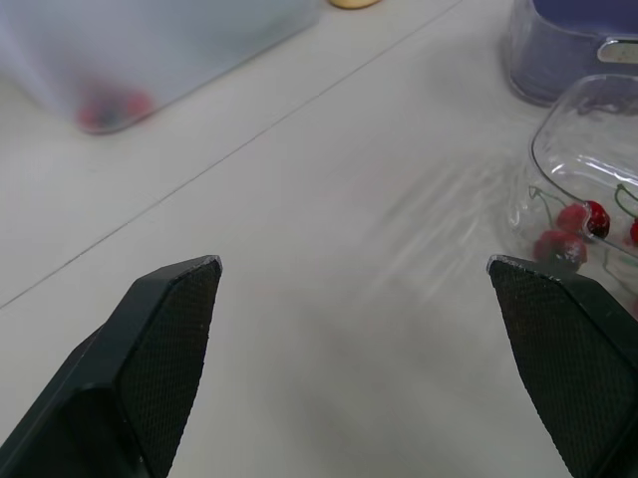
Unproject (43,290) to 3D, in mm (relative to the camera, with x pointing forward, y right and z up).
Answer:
(258, -185, -35)

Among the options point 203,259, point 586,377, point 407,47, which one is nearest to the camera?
point 586,377

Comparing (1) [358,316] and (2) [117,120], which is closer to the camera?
(1) [358,316]

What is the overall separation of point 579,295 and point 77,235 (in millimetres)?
314

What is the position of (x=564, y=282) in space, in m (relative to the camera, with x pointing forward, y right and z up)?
(0.073, 0.046, -0.008)

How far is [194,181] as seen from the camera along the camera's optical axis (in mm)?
318

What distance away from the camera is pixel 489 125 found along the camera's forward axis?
0.354 metres

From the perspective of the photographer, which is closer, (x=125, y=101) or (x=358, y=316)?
(x=358, y=316)

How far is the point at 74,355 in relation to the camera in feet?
0.195

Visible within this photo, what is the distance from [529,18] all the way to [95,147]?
0.406m

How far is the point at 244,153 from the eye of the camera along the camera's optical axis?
0.338m

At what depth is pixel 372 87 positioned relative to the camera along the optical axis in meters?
0.399

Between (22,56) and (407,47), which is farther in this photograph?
(407,47)

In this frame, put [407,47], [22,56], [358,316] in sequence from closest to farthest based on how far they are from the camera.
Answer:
[358,316] < [22,56] < [407,47]

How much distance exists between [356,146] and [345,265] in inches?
4.88

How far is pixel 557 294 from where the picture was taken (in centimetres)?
7.4

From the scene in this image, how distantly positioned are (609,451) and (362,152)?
0.295m

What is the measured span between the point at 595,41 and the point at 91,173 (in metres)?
0.431

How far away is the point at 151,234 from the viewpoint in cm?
28.6

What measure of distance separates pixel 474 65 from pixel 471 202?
0.207m

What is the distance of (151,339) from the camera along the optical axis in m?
0.063

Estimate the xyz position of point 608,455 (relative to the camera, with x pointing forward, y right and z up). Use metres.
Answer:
(0.061, 0.045, -0.034)

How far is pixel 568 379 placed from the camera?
2.75 inches
